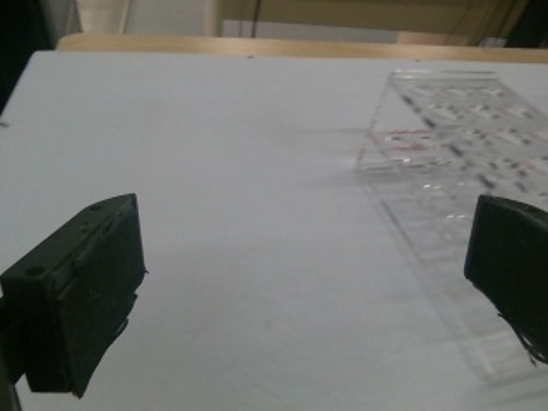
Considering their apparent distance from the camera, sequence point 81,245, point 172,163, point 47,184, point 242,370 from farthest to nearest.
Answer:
1. point 172,163
2. point 47,184
3. point 242,370
4. point 81,245

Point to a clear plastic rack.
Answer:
[492,163]

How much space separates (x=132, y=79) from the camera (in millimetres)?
317

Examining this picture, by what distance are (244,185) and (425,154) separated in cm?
12.7

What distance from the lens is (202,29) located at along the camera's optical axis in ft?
7.42

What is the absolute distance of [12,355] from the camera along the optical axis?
60 millimetres

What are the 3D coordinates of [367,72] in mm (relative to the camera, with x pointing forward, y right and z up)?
(394, 98, 140)

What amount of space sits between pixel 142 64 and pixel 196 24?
7.329 feet

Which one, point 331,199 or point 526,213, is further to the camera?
point 331,199

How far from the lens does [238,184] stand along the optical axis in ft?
0.79

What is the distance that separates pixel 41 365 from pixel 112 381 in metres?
0.10

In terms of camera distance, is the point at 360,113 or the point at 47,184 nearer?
the point at 47,184

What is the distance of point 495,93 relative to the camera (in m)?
0.23

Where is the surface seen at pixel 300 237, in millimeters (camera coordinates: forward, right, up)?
(214, 15, -18)

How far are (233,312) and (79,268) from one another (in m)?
0.12

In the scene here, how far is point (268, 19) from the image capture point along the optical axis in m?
1.48

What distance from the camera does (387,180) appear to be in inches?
10.38

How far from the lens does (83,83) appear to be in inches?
11.94
